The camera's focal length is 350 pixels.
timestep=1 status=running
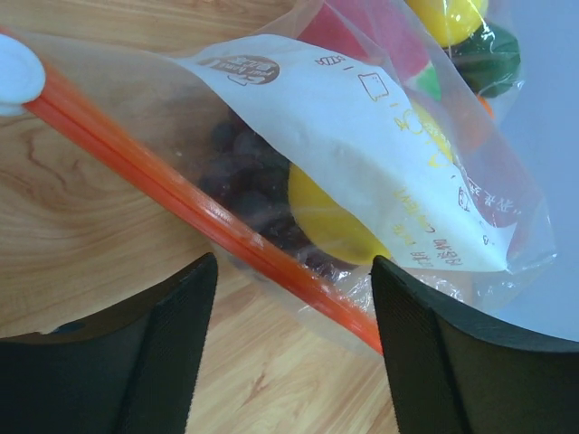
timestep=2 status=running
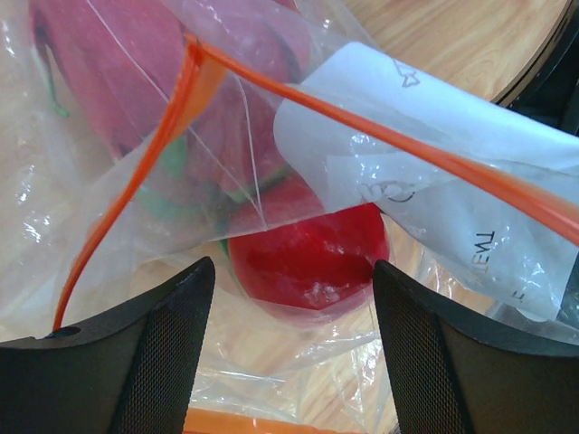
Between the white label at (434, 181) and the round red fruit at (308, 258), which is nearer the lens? the white label
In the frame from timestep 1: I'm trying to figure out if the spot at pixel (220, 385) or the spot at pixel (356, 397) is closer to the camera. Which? the spot at pixel (220, 385)
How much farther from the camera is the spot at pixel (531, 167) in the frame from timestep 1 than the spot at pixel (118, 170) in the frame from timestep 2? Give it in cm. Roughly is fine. 41 centimetres
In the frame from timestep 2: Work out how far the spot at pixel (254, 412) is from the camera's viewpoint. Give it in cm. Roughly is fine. roughly 23 centimetres
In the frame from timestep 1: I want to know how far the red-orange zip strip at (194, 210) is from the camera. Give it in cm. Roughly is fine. roughly 12 centimetres
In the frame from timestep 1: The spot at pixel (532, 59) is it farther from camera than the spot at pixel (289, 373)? yes
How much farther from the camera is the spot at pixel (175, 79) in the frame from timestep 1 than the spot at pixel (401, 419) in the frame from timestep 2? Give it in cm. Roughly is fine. 8 centimetres
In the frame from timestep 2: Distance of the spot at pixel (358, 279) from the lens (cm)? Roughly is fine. roughly 15 centimetres
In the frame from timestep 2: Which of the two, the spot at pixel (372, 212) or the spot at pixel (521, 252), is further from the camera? the spot at pixel (372, 212)
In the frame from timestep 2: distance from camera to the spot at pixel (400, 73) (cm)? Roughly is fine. roughly 10 centimetres
